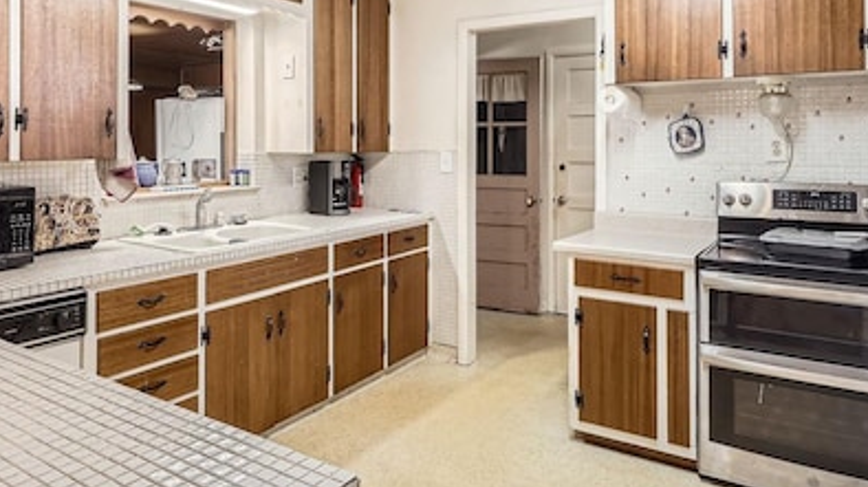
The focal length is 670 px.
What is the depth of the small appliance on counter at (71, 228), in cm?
265.4
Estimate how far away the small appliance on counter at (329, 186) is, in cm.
400.4
